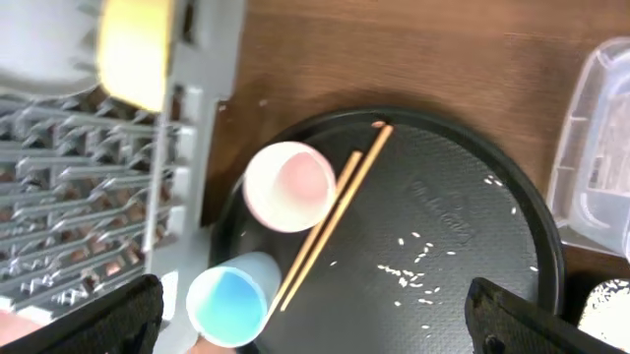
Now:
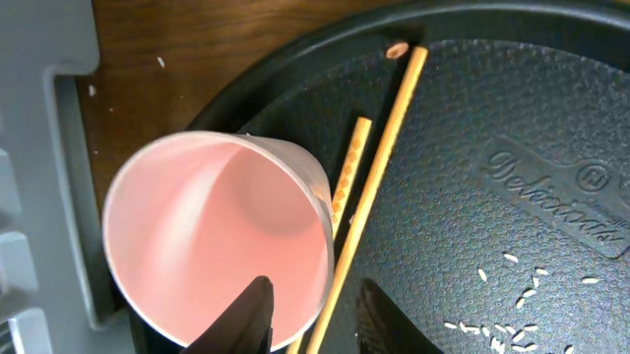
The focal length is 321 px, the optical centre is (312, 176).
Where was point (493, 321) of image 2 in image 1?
[403, 267]
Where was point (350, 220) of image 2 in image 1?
[341, 201]
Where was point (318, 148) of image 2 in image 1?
[333, 161]
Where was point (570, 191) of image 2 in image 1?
[447, 206]
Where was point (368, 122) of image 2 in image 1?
[358, 153]
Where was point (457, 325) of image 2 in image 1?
[384, 267]
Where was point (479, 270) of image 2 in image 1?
[400, 239]
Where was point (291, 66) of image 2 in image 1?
[328, 121]
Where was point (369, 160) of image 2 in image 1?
[355, 172]
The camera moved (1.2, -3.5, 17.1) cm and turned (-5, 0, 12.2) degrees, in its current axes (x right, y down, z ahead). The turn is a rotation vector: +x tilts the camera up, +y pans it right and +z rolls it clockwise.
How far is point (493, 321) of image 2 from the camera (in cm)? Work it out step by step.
In image 1: (403, 267)
Lens distortion: small
With the camera's turn undone = (403, 267) rotated by (5, 0, -12.2) degrees = (415, 217)
Parallax in y = 217 - 321 = -104 px
Pixels from centre = 217 - 176 = 41 px
Depth = (focal length × move down - pixels from centre × move ahead) / parallax = (321 × (-3.5) - 41 × 17.1) / (-104) = (-1123.5 - 701.1) / (-104) = -1824.6 / (-104) = 17.5 cm
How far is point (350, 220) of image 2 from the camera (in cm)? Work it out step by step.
In image 1: (341, 201)
Lens distortion: small
With the camera's turn undone = (341, 201) rotated by (5, 0, -12.2) degrees = (343, 166)
Parallax in y = 166 - 220 = -54 px
Pixels from centre = 166 - 176 = -10 px
Depth = (focal length × move down - pixels from centre × move ahead) / parallax = (321 × (-3.5) - (-10) × 17.1) / (-54) = (-1123.5 - (-171)) / (-54) = -952.5 / (-54) = 17.6 cm
